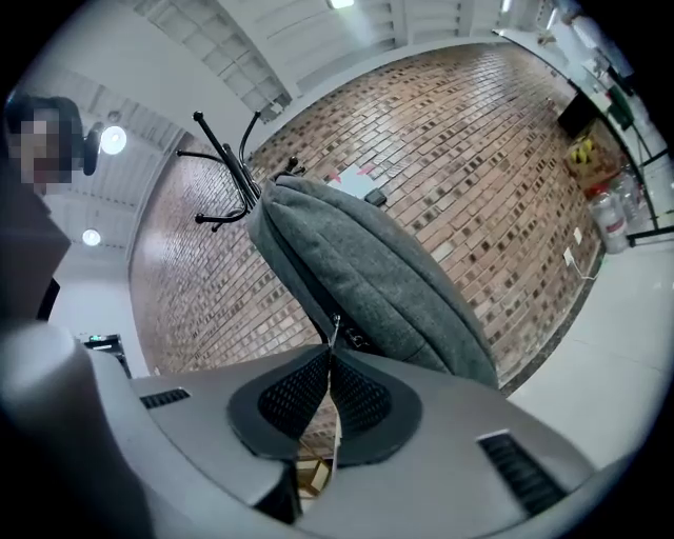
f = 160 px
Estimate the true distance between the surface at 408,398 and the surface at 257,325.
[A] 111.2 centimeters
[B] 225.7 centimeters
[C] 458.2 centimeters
[A]
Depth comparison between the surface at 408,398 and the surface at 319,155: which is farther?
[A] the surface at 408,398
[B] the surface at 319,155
[B]
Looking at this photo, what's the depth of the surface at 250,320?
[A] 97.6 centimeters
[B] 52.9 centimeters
[A]
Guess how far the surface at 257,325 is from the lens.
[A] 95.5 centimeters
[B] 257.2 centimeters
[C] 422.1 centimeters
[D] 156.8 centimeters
[A]
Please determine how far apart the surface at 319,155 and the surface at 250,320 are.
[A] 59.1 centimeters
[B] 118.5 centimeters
[B]
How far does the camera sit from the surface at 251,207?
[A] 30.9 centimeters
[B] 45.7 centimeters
[A]
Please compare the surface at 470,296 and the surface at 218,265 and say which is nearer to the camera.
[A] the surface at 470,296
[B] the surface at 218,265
[A]
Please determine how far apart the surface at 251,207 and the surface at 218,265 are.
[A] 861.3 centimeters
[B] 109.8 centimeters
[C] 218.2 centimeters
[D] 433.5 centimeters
[B]
